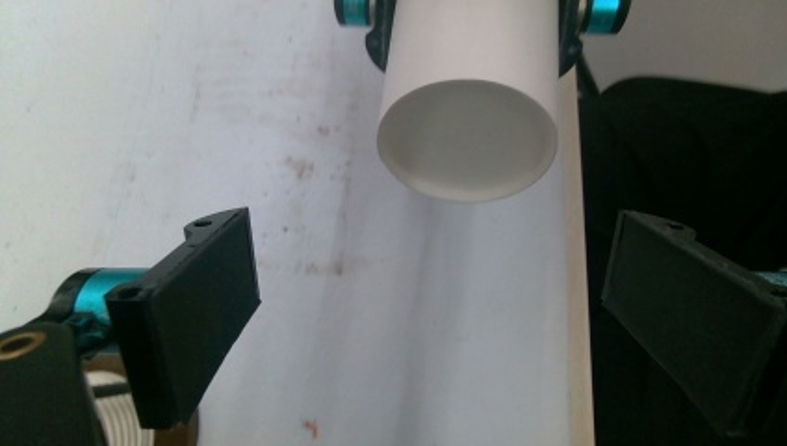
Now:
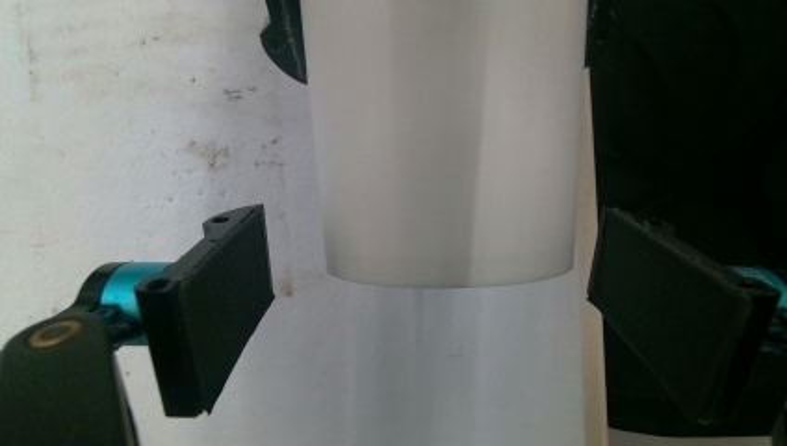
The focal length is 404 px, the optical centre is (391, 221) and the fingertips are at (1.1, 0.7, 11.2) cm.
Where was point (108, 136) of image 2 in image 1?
[233, 148]
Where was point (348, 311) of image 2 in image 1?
[381, 291]
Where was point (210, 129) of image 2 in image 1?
[304, 150]
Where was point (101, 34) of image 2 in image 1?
[244, 86]
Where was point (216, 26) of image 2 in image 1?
[319, 88]
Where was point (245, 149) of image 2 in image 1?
[326, 166]
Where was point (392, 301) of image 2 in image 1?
[416, 287]
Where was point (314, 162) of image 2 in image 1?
[373, 180]
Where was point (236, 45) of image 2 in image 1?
[332, 100]
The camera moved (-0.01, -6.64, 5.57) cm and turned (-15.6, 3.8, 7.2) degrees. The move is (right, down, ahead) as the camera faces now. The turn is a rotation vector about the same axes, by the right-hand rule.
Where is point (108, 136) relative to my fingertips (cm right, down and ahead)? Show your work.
In image 1: (233, 148)
Lens distortion: small
Corrected for the turn = (233, 148) rotated by (15.6, -3.8, -7.2) degrees = (169, 47)
Parallax in y = 47 - 136 = -89 px
Pixels from centre = 47 - 221 = -174 px
Depth = (focal length * move down - pixels from centre * move ahead) / parallax = (404 * (-6.64) - (-174) * 5.57) / (-89) = (-2682.56 - (-969.18)) / (-89) = -1713.38 / (-89) = 19.3 cm
Right of the camera: about -13.7 cm
Down from the camera: about -4.1 cm
Offset = (right, down, depth) - fingertips = (-13.7, -4.1, 19.3) - (1.1, 0.7, 11.2) = (-14.8, -4.8, 8.1) cm
Between the fingers? no
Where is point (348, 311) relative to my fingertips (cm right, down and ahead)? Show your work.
In image 1: (381, 291)
Lens distortion: small
Corrected for the turn = (381, 291) rotated by (15.6, -3.8, -7.2) degrees = (356, 183)
Parallax in y = 183 - 311 = -128 px
Pixels from centre = 183 - 221 = -38 px
Depth = (focal length * move down - pixels from centre * move ahead) / parallax = (404 * (-6.64) - (-38) * 5.57) / (-128) = (-2682.56 - (-211.66)) / (-128) = -2470.9 / (-128) = 19.3 cm
Right of the camera = (x - centre x) * depth / focal length = (348 - 391) * 19.3 / 404 = -2.1 cm
Down from the camera = (y - centre y) * depth / focal length = (311 - 221) * 19.3 / 404 = 4.3 cm
Offset = (right, down, depth) - fingertips = (-2.1, 4.3, 19.3) - (1.1, 0.7, 11.2) = (-3.2, 3.6, 8.1) cm
Between the fingers? no
